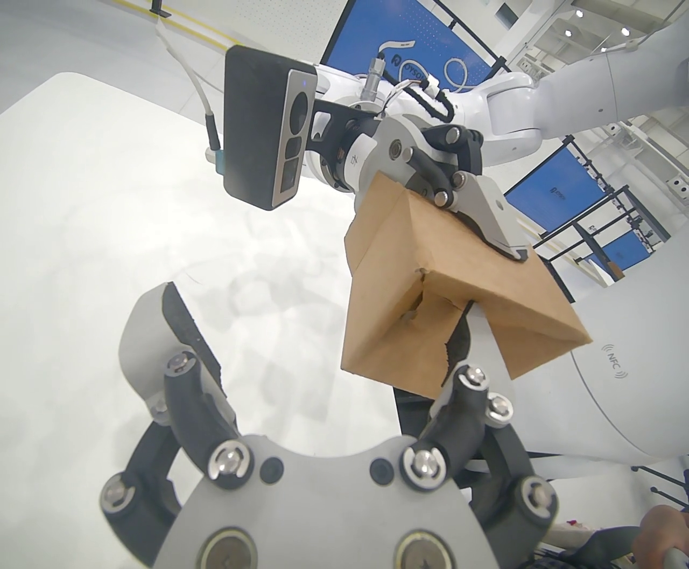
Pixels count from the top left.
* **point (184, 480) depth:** 21.7 cm
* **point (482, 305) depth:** 10.6 cm
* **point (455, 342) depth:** 10.0 cm
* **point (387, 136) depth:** 16.4 cm
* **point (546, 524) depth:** 5.2 cm
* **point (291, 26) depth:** 206.2 cm
